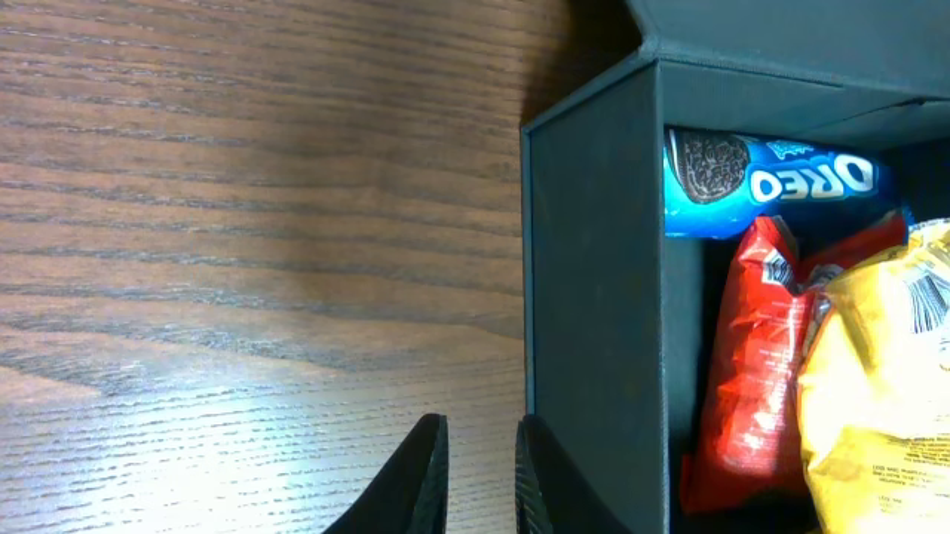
Must the end effector translate rightward to align with the yellow bag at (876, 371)? Answer yes or no.

yes

Must the end effector translate rightward to align with the blue Oreo pack? Answer yes or no.

yes

What advance is still needed to bring the fingertips level with the yellow bag? In m, please.

0.075

What vertical correction in the tool frame aligns the tool tip with the blue Oreo pack? In m, please. Use signs: + is down.

-0.019

